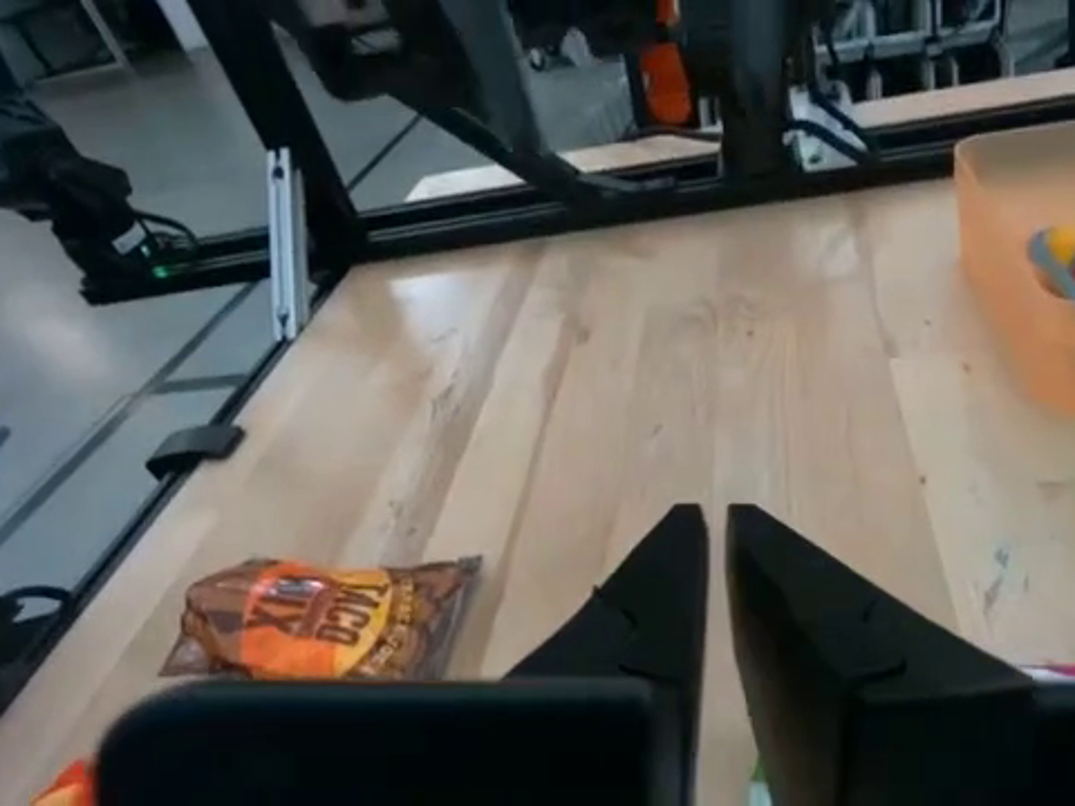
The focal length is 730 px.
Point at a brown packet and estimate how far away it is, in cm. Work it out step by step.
Position in the image: (325, 616)
Opposite edges: (180, 619), (460, 619)
Span in the image = 460 - 180 = 280 px
Physical span ≈ 12.1 cm
Distance from the camera = focal length * physical span / span in the image = 730 * 12.1 / 280 = 31.5 cm
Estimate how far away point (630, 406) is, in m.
0.406
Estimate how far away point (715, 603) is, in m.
0.298
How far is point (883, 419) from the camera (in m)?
0.358
